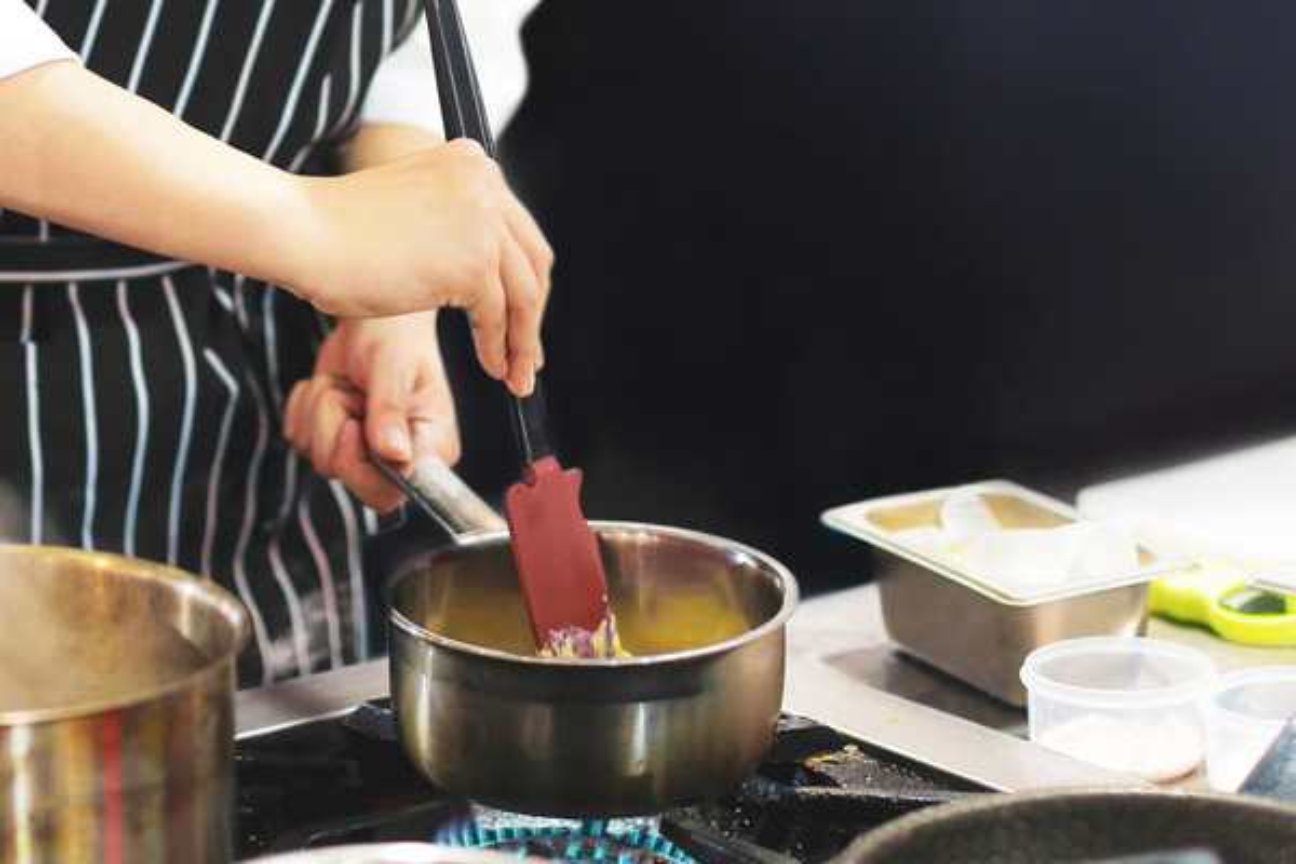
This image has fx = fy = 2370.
Input: Does the metal pan on stove at pixel (571, 698) stretch wider than 10 inches? (yes/no)
Output: No.
Input: Does the white plastic container at pixel (1119, 703) stretch wider than 2 inches? (yes/no)
Output: Yes.
Input: Which is closer to the camera if you compare the white plastic container at pixel (1119, 703) and the metal pan on stove at pixel (571, 698)?
Output: The metal pan on stove.
